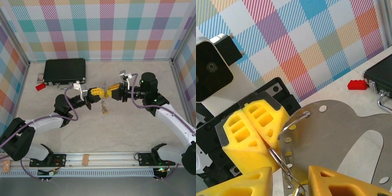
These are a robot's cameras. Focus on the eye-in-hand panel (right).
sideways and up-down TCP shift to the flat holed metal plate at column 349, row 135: 35mm to the right, 11mm up
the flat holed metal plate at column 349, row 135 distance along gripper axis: 21mm
